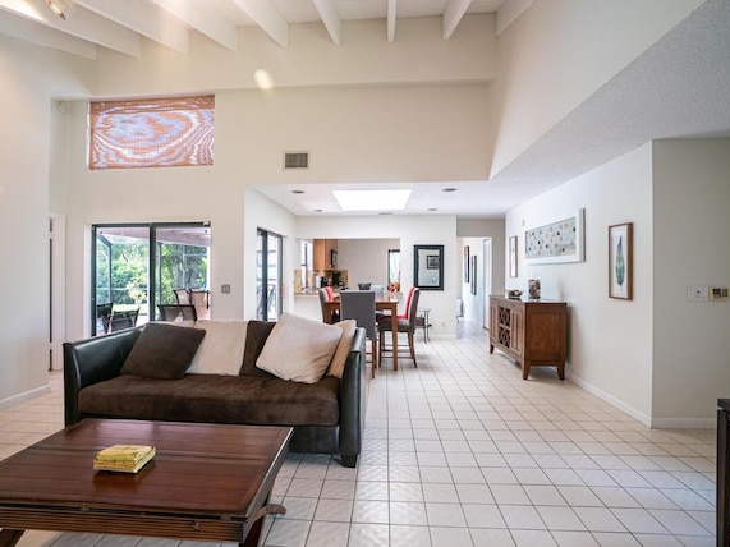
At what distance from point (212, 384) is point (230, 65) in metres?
3.74

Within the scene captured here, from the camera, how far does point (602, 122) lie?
2.73m

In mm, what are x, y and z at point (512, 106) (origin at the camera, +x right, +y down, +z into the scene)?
(1422, -1619, 3685)

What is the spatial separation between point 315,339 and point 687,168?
3276mm

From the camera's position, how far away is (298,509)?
1.98 metres

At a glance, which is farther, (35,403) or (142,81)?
(142,81)

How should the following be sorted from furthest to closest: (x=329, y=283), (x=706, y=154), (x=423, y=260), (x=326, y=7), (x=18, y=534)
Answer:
(x=329, y=283) > (x=423, y=260) > (x=326, y=7) > (x=706, y=154) > (x=18, y=534)

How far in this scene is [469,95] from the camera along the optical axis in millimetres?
4431

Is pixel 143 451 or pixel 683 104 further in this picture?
pixel 683 104

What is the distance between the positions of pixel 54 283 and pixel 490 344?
6108mm

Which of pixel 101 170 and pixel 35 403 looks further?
pixel 101 170

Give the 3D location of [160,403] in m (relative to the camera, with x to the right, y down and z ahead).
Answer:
(-1.35, 0.86, 2.46)

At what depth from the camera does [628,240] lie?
3.38m

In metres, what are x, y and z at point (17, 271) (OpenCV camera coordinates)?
(-3.29, -0.02, 3.50)

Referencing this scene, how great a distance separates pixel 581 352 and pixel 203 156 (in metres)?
5.03

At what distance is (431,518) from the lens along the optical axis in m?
1.93

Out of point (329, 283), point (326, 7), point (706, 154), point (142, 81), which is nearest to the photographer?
point (706, 154)

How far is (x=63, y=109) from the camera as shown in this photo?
4.71m

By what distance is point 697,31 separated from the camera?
1.69 meters

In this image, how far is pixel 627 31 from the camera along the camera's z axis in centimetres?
199

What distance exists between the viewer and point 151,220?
4.69 metres

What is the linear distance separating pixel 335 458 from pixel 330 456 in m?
0.04

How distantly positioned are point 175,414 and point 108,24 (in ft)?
13.9
